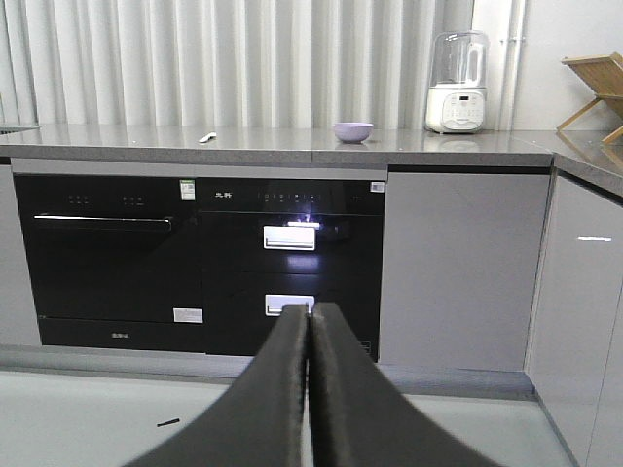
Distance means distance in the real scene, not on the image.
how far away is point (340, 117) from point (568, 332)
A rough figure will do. 115 cm.
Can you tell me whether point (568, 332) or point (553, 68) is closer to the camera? Point (568, 332).
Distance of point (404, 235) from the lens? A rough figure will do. 147 cm.
